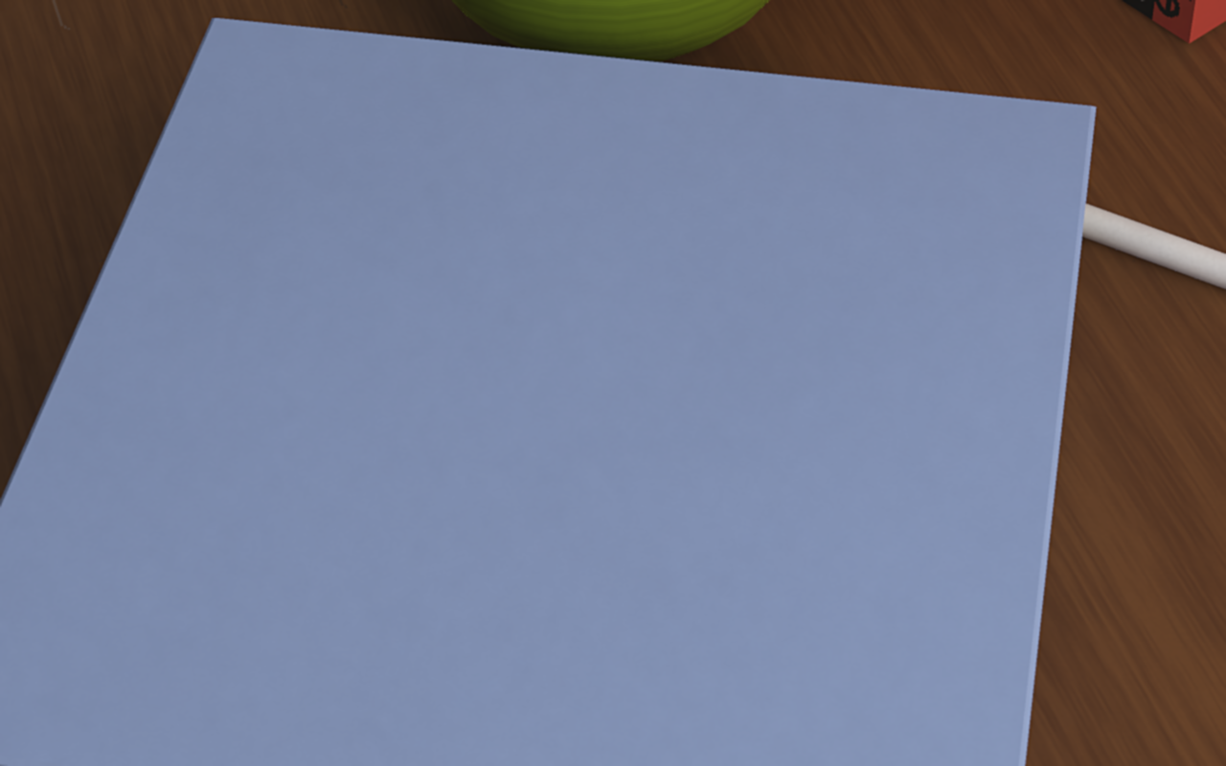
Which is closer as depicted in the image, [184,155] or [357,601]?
[357,601]

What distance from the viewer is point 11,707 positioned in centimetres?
38.5

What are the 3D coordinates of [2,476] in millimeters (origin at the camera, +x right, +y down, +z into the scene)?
(-99, 15, 474)

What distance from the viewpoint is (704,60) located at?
543mm

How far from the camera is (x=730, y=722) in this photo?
38.0 cm

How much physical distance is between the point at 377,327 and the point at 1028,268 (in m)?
0.097

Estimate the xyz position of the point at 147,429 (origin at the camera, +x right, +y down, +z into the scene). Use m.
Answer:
(-0.067, 0.007, 0.419)

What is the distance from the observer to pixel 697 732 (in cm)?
37.9

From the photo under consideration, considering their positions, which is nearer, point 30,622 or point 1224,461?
point 30,622

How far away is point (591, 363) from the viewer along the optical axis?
42.6 cm

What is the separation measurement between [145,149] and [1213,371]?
0.194 metres

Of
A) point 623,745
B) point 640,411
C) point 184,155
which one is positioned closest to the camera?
point 623,745

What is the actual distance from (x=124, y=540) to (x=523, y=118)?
0.102 m

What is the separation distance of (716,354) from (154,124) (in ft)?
0.498

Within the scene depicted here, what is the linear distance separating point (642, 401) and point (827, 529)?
1.39 inches

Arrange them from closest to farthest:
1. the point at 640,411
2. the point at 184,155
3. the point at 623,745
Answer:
the point at 623,745 < the point at 640,411 < the point at 184,155

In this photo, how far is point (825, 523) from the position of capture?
404 mm

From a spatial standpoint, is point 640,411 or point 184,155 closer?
point 640,411

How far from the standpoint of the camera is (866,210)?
0.448 m

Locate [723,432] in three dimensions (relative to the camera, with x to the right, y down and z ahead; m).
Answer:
(0.016, 0.007, 0.416)

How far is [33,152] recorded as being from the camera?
20.84 inches

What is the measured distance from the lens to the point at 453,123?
0.464m

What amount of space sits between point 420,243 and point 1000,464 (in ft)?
0.316
